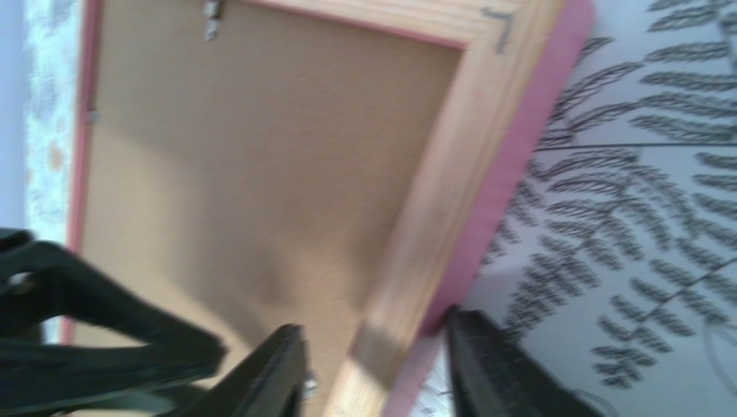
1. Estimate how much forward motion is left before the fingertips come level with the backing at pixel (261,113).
7 centimetres.
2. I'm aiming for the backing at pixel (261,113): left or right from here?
Left.
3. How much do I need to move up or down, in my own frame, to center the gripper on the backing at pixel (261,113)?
Up by 4 centimetres.
